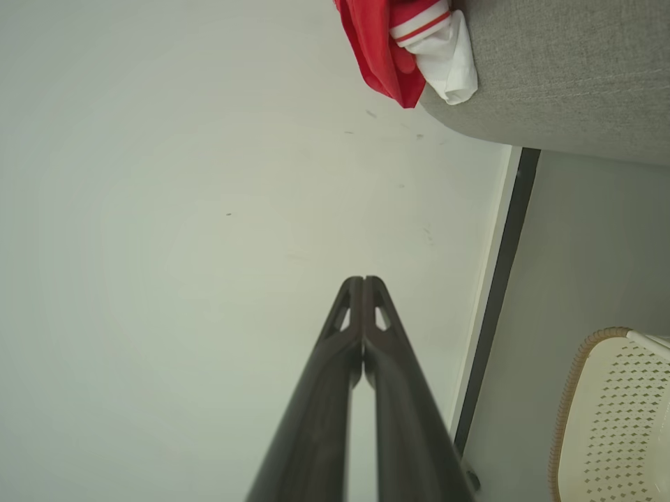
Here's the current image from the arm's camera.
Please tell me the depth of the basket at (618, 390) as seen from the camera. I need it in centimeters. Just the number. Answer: 36.4
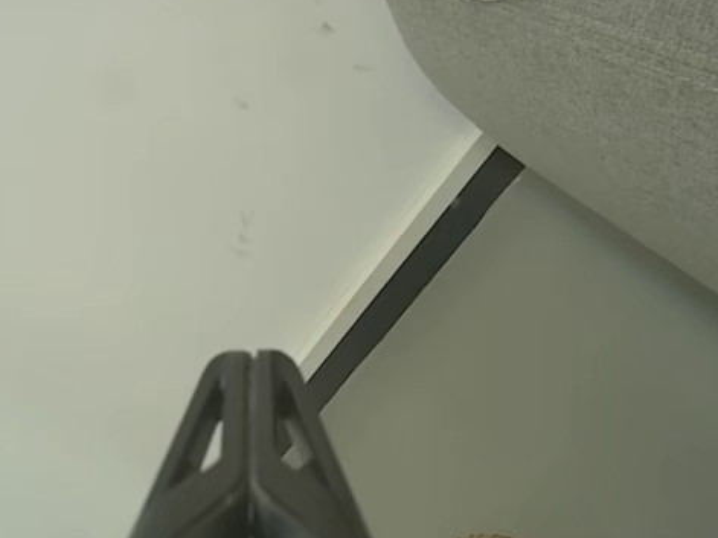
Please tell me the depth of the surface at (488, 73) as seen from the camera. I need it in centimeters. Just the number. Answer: 38.7
